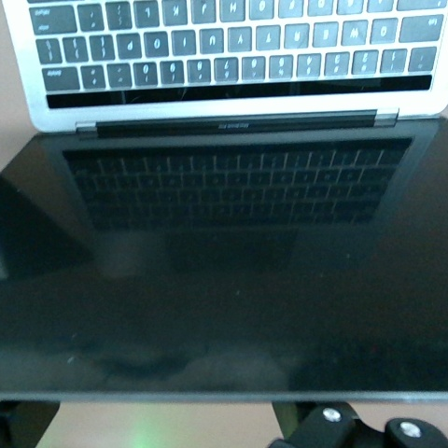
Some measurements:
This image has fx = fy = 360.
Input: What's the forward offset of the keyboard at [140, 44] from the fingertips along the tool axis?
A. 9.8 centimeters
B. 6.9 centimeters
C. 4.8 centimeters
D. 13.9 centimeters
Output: A
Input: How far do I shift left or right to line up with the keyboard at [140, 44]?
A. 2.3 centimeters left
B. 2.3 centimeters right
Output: A
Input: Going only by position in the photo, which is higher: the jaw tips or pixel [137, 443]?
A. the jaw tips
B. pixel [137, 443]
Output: A
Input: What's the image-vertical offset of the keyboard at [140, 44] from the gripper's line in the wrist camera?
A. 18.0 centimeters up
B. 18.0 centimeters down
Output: A
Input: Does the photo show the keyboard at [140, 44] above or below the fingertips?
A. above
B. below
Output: A
